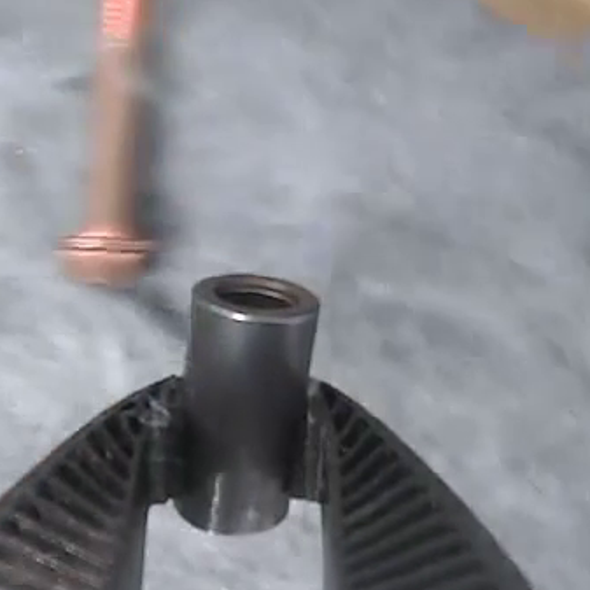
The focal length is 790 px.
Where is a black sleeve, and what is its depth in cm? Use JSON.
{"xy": [247, 363], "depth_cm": 10.9}
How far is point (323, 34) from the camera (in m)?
0.16
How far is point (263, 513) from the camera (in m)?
0.12
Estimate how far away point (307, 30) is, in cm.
16.1
